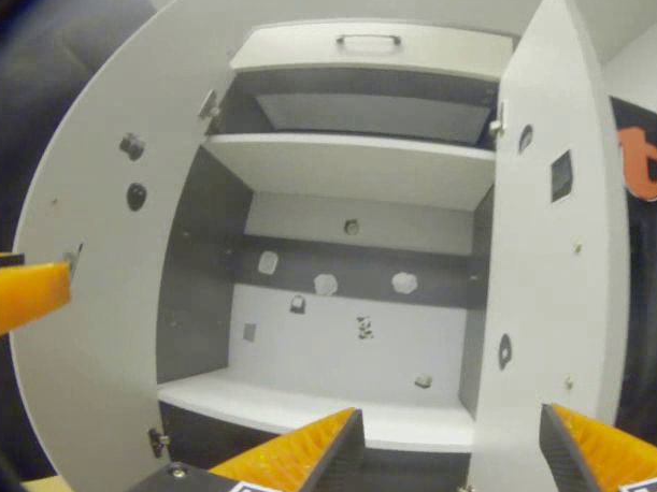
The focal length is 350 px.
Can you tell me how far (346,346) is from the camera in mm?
693

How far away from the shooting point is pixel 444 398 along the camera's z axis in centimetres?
62.5

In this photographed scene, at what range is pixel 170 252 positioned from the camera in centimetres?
52.0

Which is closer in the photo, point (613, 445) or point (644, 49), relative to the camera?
point (613, 445)

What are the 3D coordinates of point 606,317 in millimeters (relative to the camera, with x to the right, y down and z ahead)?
(140, 42, 130)

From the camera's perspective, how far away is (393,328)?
2.233ft

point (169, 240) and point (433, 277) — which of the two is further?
point (433, 277)

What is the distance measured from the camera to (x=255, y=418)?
1.384 feet

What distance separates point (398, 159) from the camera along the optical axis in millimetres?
519

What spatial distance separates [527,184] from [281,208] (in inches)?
22.11

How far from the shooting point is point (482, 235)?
1.836 ft

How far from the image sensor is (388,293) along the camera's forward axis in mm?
696

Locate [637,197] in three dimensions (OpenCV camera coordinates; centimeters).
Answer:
(80.7, -17.7, 64.3)

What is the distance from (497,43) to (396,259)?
1.743ft

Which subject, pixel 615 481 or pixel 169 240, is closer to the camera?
pixel 615 481

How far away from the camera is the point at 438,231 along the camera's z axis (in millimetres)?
697

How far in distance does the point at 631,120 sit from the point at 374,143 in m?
0.88

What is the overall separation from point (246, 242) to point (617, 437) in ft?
2.49

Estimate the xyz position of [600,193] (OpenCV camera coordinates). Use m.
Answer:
(0.154, -0.039, 0.152)

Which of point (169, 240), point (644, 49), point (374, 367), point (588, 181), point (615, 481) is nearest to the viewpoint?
point (615, 481)

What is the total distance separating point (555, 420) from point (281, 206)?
72.1 cm

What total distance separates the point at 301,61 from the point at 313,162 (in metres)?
0.21

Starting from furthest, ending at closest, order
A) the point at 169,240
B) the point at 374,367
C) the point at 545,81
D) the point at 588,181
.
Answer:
1. the point at 374,367
2. the point at 169,240
3. the point at 545,81
4. the point at 588,181
